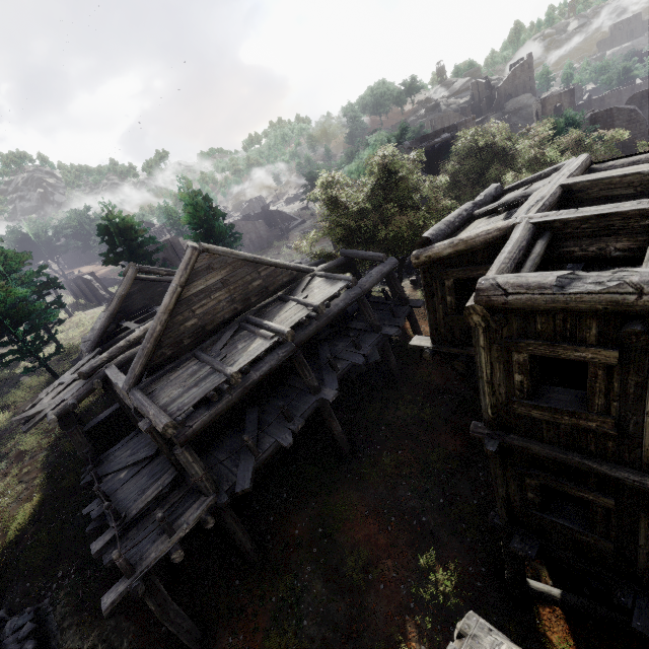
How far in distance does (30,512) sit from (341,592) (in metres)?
14.3

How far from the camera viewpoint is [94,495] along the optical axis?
46.2 feet

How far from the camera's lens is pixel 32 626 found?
1033cm

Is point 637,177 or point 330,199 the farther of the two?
point 330,199

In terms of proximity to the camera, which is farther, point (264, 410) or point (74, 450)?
point (74, 450)

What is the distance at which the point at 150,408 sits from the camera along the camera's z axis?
9125 millimetres

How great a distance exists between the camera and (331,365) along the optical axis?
495 inches

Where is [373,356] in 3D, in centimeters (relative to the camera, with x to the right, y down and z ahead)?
(203, 132, 1337)

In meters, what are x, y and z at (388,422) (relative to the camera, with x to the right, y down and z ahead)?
(2.66, 4.05, 13.43)

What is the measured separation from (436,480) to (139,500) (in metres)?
9.82

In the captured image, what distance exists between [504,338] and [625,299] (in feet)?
5.07

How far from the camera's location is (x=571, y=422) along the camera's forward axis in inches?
191

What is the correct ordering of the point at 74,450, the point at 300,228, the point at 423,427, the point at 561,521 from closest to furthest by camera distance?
1. the point at 561,521
2. the point at 423,427
3. the point at 74,450
4. the point at 300,228

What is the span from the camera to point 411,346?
31.4ft

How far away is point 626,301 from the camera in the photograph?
3662 mm

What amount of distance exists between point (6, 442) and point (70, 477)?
793cm

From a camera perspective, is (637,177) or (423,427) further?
(423,427)

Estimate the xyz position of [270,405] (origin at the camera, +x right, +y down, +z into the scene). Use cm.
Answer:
(-206, 306, 1230)

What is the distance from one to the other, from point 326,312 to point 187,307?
494cm

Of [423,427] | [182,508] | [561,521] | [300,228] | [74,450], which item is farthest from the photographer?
[300,228]

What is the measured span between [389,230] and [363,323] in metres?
5.14

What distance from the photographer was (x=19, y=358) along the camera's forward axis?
21.8 m

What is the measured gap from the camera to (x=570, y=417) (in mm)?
4828
